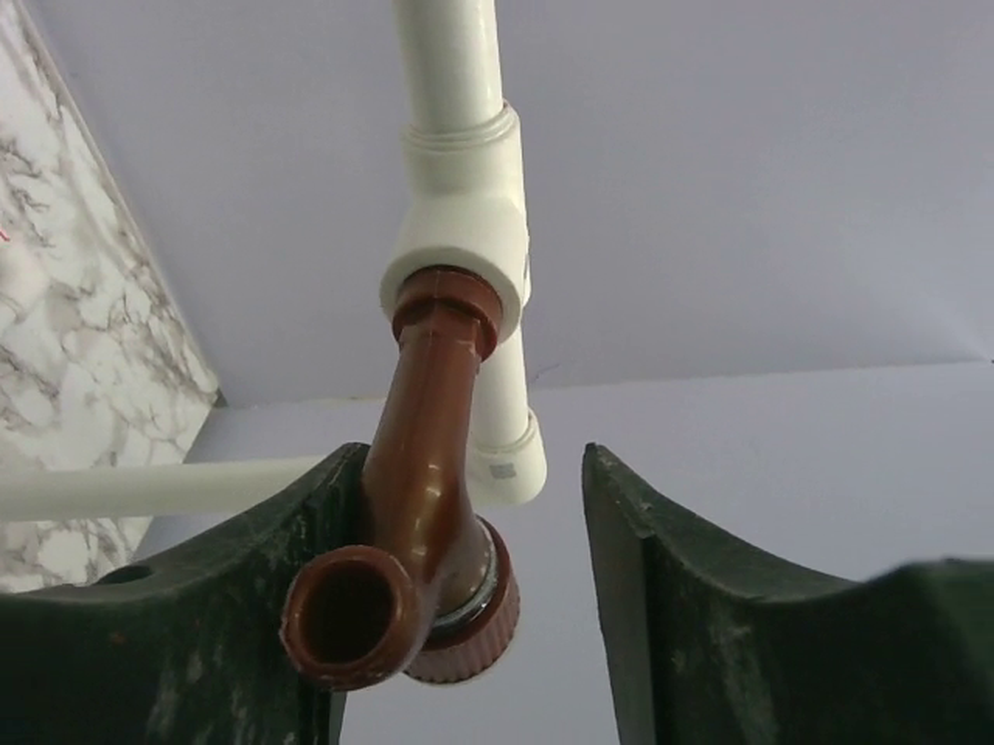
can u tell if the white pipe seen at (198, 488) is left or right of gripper Left
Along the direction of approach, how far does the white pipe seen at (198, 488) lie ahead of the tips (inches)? 2.6 in
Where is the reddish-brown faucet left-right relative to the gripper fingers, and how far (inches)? Left: 0.3 in
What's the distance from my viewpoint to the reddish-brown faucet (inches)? 3.5 in
